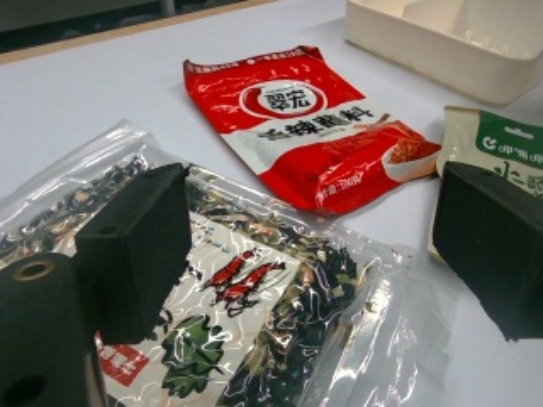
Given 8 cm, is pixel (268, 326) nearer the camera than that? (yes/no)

no

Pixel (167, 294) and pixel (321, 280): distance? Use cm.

11.8 cm

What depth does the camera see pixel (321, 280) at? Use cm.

19.4 cm

